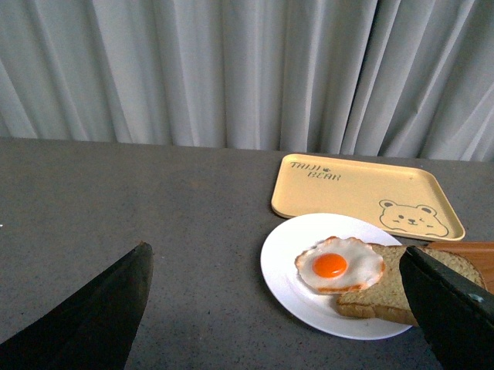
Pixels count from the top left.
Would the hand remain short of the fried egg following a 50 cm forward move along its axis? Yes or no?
no
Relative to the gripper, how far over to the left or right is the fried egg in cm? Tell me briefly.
Roughly 10.8 cm right.
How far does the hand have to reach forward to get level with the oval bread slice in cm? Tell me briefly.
Approx. 16.0 cm.
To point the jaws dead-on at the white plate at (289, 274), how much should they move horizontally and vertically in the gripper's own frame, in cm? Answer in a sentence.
It's 4.7 cm right and 22.6 cm down in the gripper's frame.
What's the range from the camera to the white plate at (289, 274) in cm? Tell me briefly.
Somewhere near 40.0 cm.
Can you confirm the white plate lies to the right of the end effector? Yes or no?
yes
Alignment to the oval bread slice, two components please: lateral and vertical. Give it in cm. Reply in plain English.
15.0 cm right and 19.7 cm down to line up with the oval bread slice.
